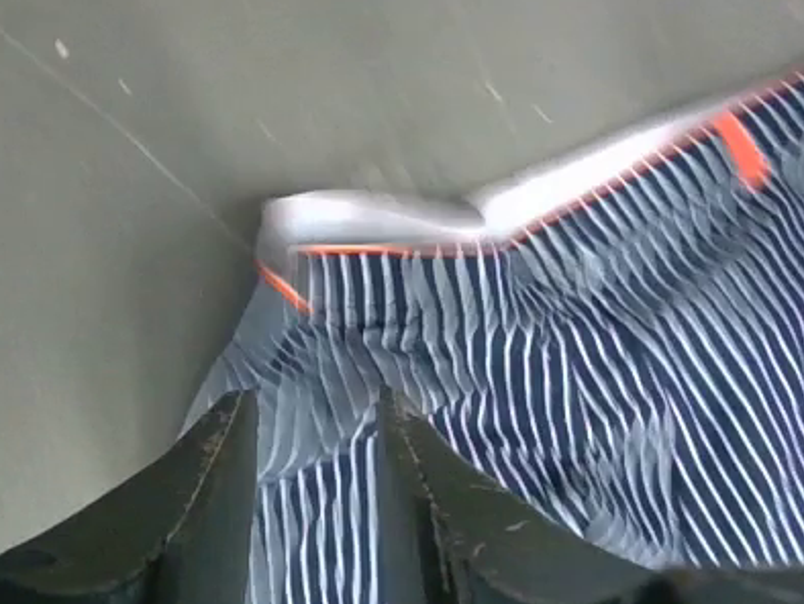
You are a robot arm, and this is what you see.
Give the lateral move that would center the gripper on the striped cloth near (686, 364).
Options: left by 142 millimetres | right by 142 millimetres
right by 142 millimetres
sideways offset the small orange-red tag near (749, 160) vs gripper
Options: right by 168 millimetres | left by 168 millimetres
right by 168 millimetres
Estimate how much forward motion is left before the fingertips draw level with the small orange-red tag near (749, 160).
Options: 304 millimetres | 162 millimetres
162 millimetres
